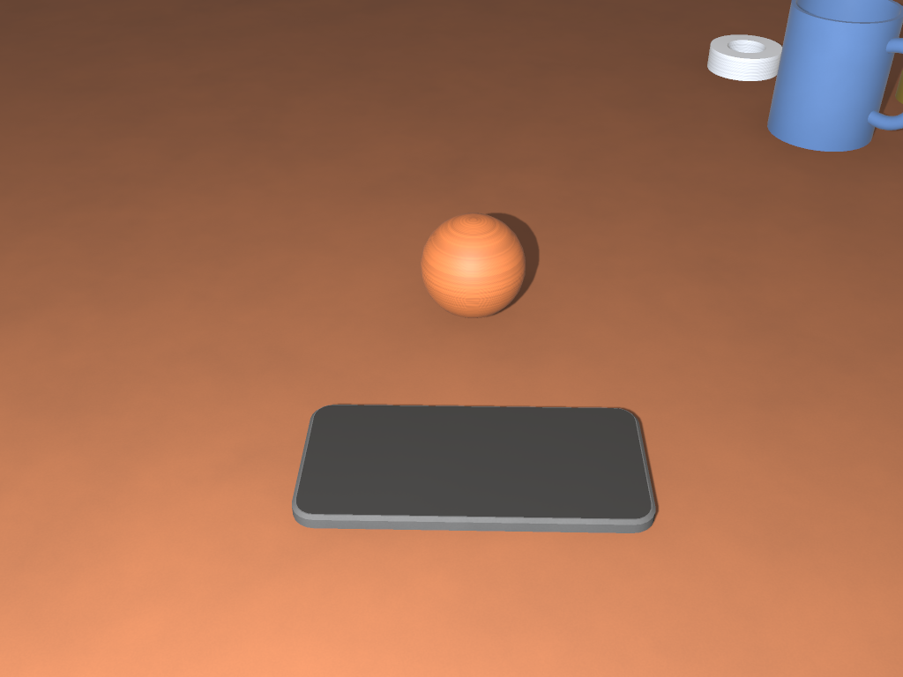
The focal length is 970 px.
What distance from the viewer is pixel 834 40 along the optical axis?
65.6 cm

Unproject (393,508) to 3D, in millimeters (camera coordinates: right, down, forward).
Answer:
(-24, 71, 407)

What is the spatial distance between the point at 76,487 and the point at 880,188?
535mm

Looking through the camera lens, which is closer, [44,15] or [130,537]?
[130,537]

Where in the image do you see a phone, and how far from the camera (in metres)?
[473,470], 0.425 metres

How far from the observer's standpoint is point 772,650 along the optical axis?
35.9cm

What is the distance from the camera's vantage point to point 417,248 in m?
0.595

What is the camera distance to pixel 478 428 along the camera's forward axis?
0.447 meters

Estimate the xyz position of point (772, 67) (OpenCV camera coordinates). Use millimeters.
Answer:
(269, -227, 809)

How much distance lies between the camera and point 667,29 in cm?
91.7

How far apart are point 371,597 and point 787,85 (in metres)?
0.505

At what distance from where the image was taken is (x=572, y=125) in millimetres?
740

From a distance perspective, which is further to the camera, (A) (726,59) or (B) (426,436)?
(A) (726,59)

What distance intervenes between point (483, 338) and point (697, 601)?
19.1cm

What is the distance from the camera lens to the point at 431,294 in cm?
51.7

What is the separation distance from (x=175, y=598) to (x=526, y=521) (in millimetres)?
144

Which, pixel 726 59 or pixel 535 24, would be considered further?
pixel 535 24

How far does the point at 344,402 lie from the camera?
1.562ft
